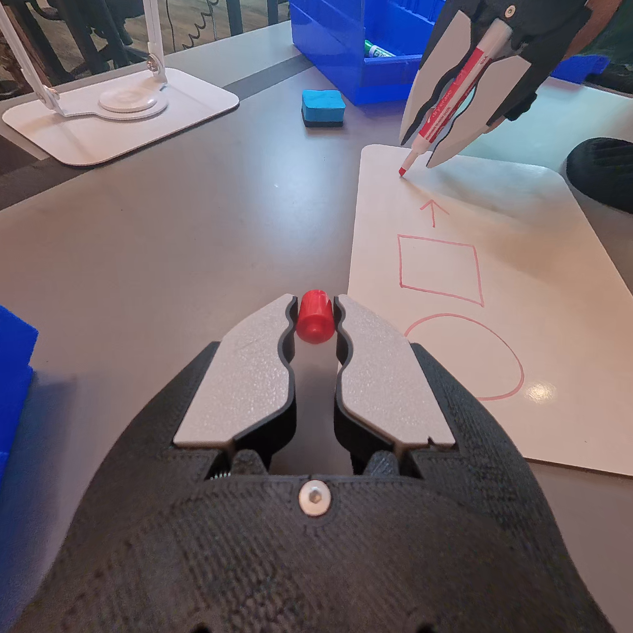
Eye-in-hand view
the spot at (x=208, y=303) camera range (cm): 19.0
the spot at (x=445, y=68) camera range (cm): 22.5
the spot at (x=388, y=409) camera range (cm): 7.1
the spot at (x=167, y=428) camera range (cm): 6.6
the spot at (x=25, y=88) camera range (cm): 172.7
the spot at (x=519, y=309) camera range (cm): 20.3
